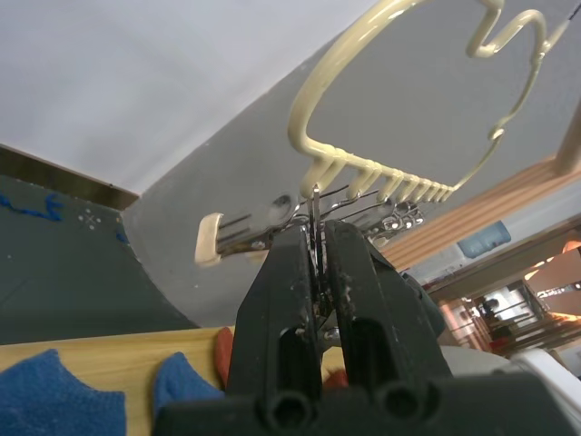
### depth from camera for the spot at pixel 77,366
10.0 inches.

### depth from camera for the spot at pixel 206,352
13.7 inches.

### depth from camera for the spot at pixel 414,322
2.6 inches.

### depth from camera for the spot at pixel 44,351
9.3 inches.

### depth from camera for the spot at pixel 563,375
5.4 inches.

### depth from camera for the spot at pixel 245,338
2.6 inches.

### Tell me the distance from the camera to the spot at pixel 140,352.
11.8 inches.

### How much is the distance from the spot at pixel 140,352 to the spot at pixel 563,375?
11.4 inches.

